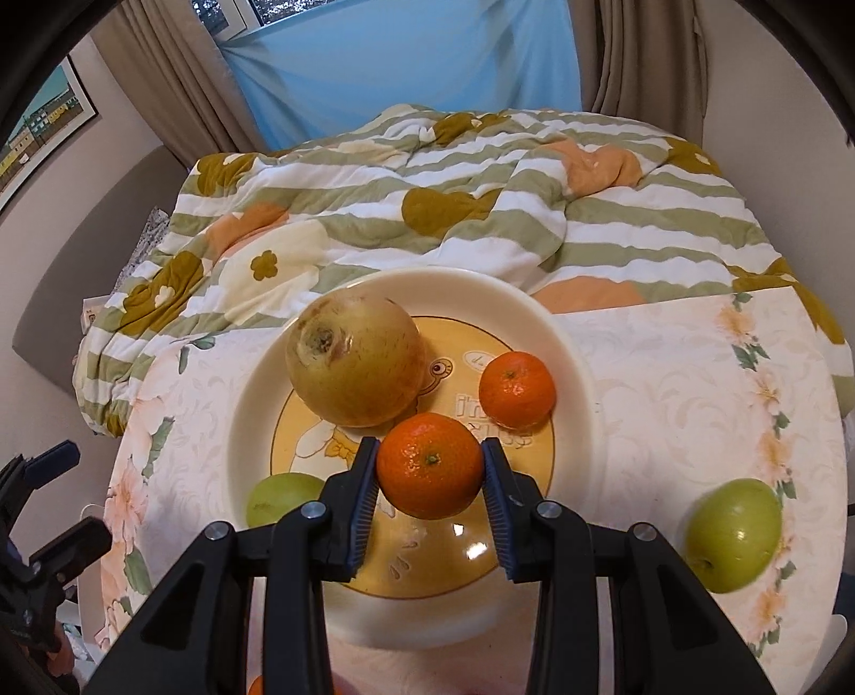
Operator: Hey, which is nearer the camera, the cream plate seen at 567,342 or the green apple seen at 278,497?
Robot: Closer: the green apple
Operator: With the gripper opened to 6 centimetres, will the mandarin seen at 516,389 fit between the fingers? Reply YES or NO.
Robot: YES.
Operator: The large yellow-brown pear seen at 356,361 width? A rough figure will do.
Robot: 7 centimetres wide.
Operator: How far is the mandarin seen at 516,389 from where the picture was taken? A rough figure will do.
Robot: It's 14 centimetres away.
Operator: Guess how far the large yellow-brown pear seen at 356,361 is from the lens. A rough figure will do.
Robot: Estimated at 14 centimetres.
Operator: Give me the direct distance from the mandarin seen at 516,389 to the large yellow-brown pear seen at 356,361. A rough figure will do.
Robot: About 7 centimetres.
